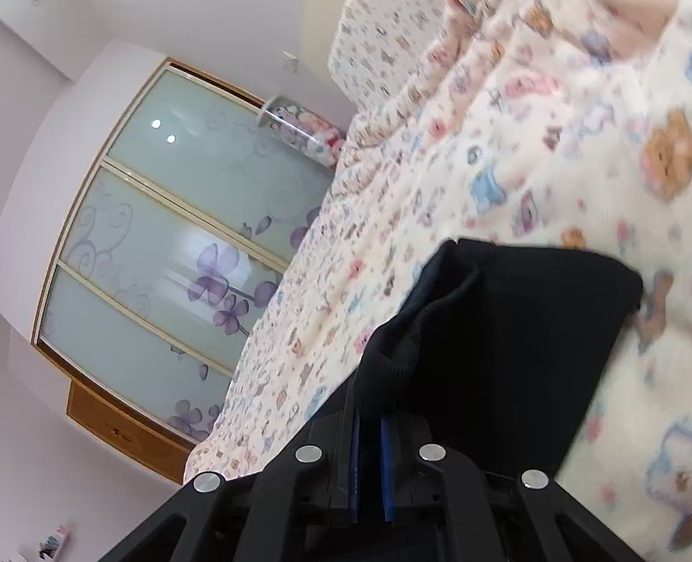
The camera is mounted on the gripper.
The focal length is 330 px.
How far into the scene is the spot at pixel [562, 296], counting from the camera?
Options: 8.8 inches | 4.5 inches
4.5 inches

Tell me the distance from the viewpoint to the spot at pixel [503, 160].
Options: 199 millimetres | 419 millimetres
199 millimetres

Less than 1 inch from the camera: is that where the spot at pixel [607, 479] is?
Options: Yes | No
No

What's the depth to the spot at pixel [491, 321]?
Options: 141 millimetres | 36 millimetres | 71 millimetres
141 millimetres

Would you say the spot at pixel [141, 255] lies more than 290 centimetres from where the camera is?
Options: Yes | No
No

